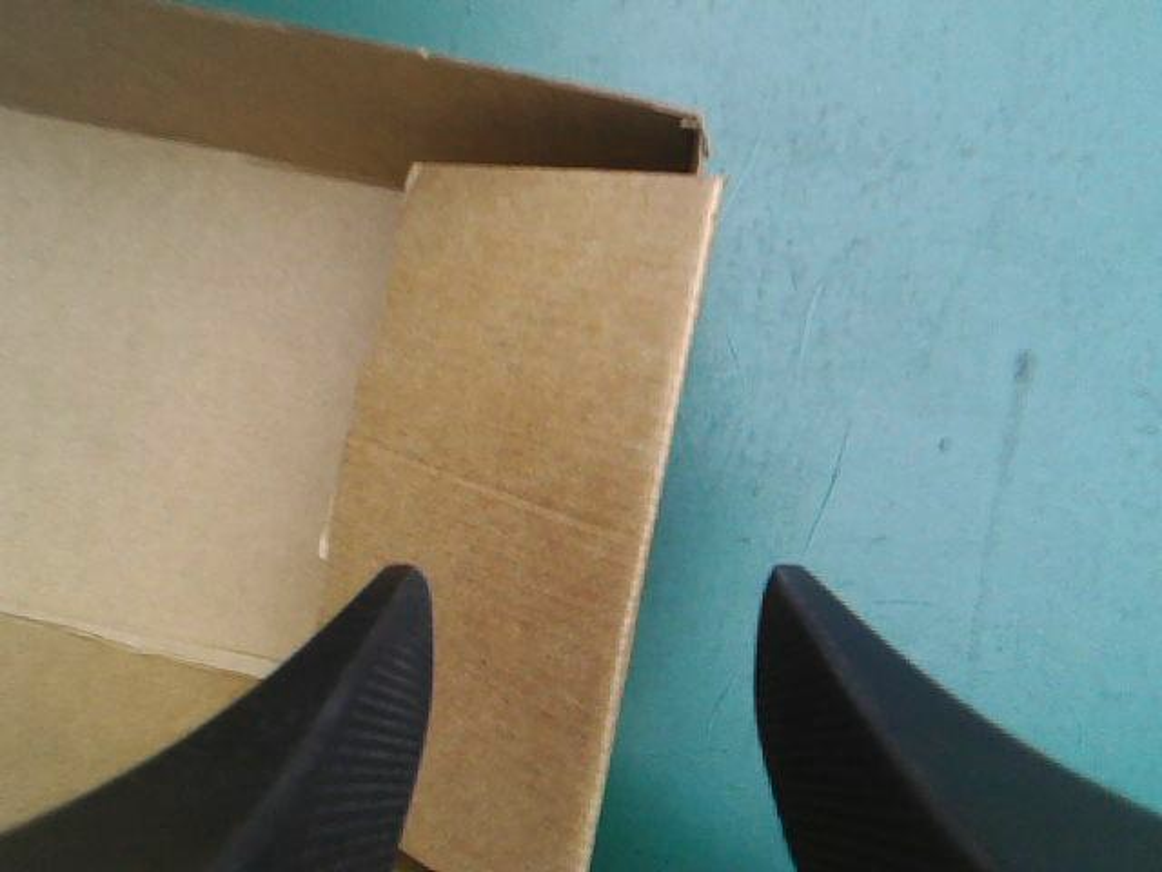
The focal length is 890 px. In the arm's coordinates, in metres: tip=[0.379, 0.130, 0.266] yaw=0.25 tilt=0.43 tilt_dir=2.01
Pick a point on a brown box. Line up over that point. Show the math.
Brown box: at (287, 373)
Spot straight below the gripper: (611, 564)
Offset right in the picture ~ -0.120 m
Offset up in the picture ~ 0.049 m
Picture right, in the arm's axes = (cos(yaw), sin(yaw)) = (cos(0.25), sin(0.25)) = (0.969, 0.247)
Picture up, in the arm's axes = (-sin(yaw), cos(yaw)) = (-0.247, 0.969)
Move = offset right * picture right + offset up * picture up = -0.120 * (0.969, 0.247) + 0.049 * (-0.247, 0.969) = (-0.128, 0.018) m
Target = tip + move = (0.379, 0.130) + (-0.128, 0.018) = (0.251, 0.148) m
Distance to move = sqrt((-0.128)**2 + 0.018**2) = 0.129 m
Already lined up (within 0.02 m)? 0.129 >= 0.02, so no
